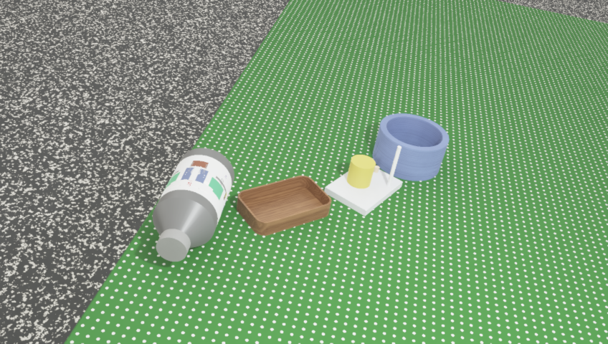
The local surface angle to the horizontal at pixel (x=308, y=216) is 90 degrees.
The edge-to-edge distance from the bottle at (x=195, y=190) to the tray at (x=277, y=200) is 0.4 inches.
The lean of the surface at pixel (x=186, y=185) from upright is 82 degrees.
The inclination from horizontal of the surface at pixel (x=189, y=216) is 42 degrees.
